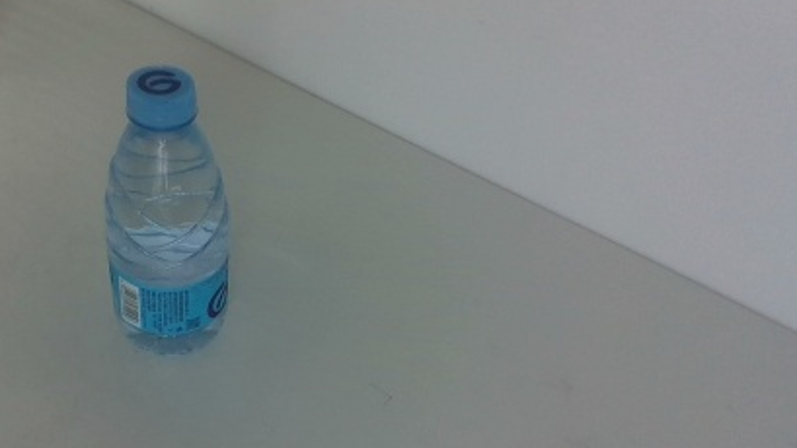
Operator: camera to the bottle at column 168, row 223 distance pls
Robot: 42.7 cm.
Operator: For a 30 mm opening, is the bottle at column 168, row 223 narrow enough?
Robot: No.
